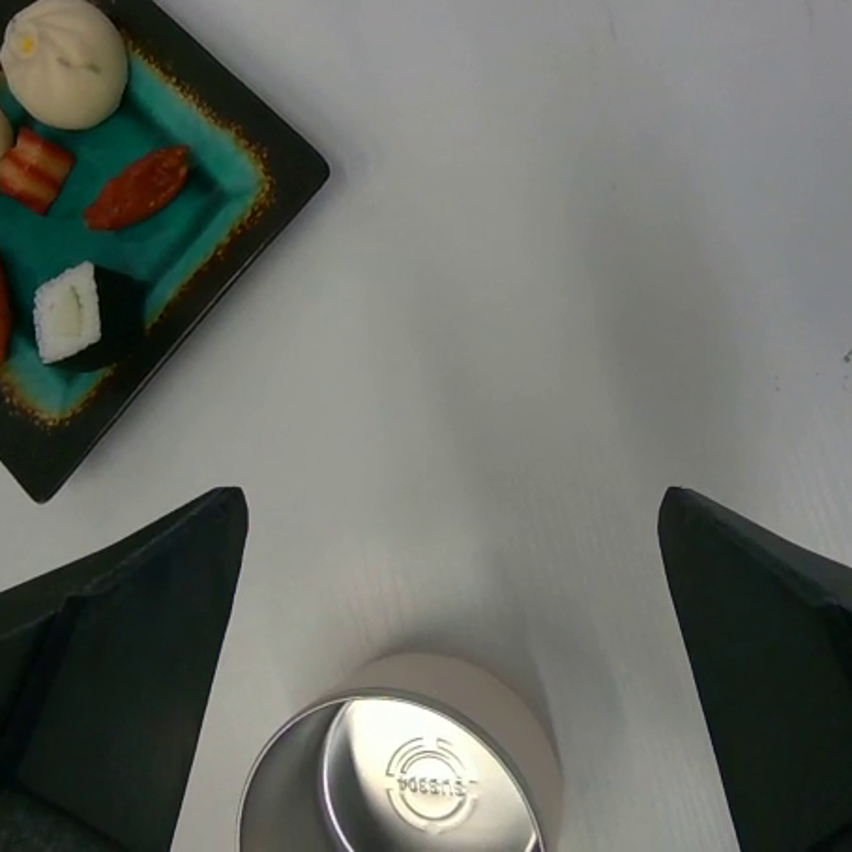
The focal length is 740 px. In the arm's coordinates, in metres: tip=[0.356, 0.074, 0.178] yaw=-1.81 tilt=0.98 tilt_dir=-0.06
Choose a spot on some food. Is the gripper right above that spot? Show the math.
Food: pixel (62, 47)
Where the gripper would land: (556, 490)
Gap right in the image ≈ -0.210 m
Gap up in the image ≈ 0.199 m
Image right, in the arm's axes = (cos(yaw), sin(yaw)) = (cos(-1.81), sin(-1.81)) = (-0.237, -0.972)
Image up, in the arm's axes = (-sin(yaw), cos(yaw)) = (0.972, -0.237)
Move = gap right × image right + gap up × image up = -0.210 × (-0.237, -0.972) + 0.199 × (0.972, -0.237) = (0.243, 0.157) m
Target = tip + move = (0.356, 0.074) + (0.243, 0.157) = (0.599, 0.231) m
Distance to move = √(0.243² + 0.157²) = 0.289 m
Lined up (within 0.02 m)? 0.289 ≥ 0.02, so no
